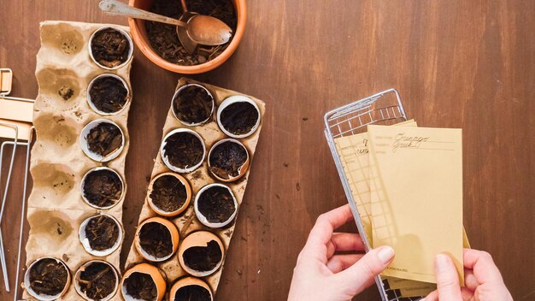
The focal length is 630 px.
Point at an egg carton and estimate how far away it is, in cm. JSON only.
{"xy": [196, 184], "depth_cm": 64.2}
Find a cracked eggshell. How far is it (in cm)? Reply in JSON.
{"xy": [167, 161], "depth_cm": 63.8}
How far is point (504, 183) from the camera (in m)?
0.657
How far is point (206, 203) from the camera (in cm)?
64.9
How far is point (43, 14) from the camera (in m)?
0.650
